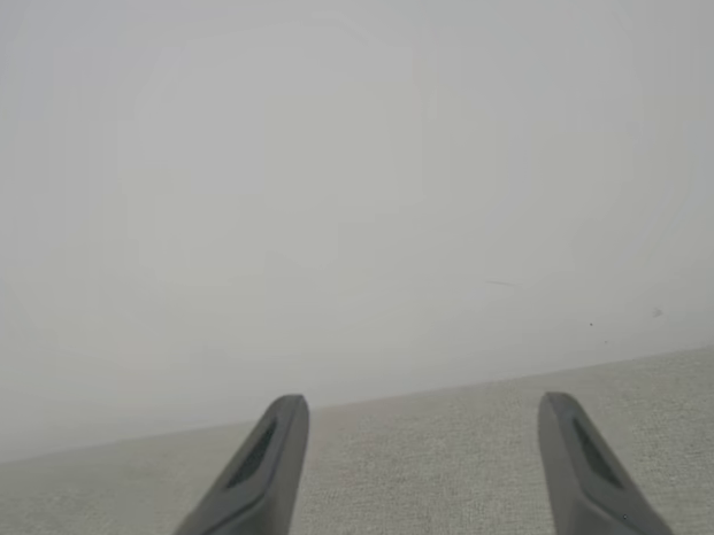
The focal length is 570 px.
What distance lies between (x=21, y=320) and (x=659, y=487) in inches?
25.03

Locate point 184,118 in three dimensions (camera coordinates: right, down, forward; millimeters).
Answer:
(-153, -132, 536)

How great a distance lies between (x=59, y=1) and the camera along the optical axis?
50.3 cm

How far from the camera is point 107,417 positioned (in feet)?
2.234

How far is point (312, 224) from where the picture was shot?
1.850ft

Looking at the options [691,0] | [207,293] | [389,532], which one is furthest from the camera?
[207,293]

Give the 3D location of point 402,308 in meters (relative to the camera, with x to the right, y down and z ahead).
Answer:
(0.048, 0.043, 0.584)

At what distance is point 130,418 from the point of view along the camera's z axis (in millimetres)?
679

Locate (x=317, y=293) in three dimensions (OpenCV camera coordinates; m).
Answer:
(-0.039, 0.027, 0.590)

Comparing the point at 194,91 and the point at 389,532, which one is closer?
the point at 389,532

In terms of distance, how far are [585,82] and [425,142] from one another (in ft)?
0.478

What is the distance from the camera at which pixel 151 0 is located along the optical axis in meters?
0.498

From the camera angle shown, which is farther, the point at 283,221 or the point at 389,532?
the point at 283,221

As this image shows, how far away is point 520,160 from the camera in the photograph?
20.24 inches

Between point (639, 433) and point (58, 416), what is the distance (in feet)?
2.106

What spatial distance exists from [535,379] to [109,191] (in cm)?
43.0

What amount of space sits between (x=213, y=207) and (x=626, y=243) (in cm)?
39.7

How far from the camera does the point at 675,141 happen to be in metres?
0.488

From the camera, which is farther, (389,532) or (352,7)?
(352,7)

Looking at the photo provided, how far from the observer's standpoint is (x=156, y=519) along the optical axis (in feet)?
1.244

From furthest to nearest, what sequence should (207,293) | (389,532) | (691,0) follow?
(207,293) → (691,0) → (389,532)

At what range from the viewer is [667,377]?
361mm

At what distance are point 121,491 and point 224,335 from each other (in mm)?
221
